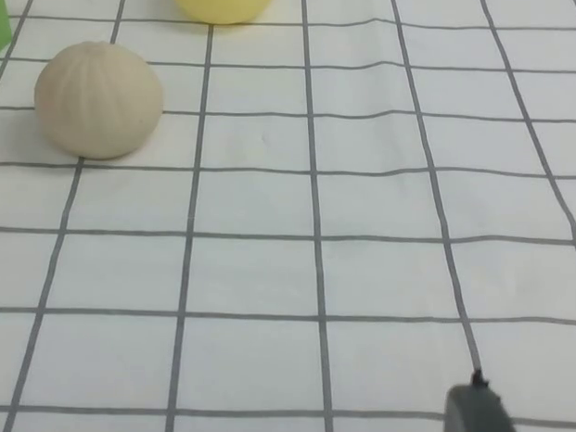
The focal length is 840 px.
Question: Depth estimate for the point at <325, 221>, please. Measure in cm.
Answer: 32.5 centimetres

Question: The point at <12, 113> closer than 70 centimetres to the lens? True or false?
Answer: true

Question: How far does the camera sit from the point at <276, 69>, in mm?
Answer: 406 millimetres

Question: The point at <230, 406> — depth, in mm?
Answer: 258 millimetres

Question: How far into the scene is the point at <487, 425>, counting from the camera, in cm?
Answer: 9.9 centimetres

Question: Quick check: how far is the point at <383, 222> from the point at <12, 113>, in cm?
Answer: 17.1 centimetres

